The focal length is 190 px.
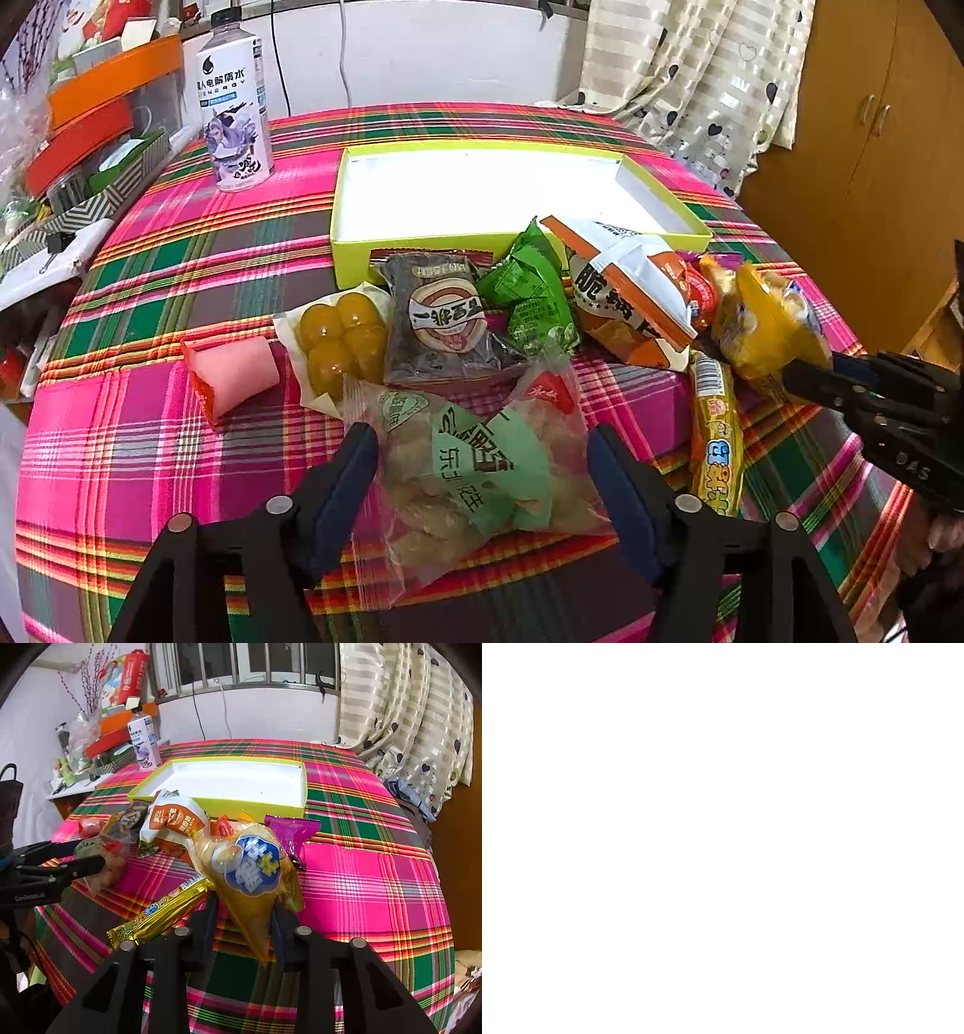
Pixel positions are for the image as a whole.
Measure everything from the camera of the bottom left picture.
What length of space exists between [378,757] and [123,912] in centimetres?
92.1

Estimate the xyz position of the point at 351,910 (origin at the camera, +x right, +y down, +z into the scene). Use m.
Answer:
(0.105, 0.059, 0.145)

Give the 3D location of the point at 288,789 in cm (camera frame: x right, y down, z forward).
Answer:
(8.0, -9.7, 29.2)

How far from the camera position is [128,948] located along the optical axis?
0.197 ft

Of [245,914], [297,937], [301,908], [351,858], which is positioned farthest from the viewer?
[351,858]

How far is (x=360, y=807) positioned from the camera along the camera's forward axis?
0.256m

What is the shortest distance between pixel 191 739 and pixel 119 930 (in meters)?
0.899

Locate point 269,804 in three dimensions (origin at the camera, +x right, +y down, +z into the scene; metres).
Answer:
(0.034, -0.050, 0.209)

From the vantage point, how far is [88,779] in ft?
1.704

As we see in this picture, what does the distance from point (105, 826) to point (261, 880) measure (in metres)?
0.273

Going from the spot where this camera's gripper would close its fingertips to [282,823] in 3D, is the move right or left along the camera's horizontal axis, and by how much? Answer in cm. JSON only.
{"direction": "right", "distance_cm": 4.1}

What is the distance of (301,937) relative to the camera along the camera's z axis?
71mm

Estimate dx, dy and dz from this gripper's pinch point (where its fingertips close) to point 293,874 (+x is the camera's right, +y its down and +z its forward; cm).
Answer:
(3.8, -1.7, 0.3)

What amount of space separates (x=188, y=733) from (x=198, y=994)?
961 mm

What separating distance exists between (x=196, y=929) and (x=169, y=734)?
99.0cm

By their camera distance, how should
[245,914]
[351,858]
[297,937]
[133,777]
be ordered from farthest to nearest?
[133,777], [351,858], [245,914], [297,937]

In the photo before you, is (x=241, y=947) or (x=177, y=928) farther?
(x=241, y=947)

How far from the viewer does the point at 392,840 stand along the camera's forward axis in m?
0.200

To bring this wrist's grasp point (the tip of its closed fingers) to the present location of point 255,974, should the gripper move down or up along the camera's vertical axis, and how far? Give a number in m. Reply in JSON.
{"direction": "down", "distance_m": 0.062}

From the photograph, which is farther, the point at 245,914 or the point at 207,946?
the point at 245,914

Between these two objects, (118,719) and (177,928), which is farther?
(118,719)

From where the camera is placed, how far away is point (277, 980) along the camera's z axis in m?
0.113

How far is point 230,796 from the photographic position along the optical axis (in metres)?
0.282

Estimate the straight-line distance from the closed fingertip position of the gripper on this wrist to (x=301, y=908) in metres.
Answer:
0.047

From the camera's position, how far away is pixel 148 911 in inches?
5.42

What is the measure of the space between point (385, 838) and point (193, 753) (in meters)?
0.516

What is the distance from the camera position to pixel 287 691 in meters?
0.526
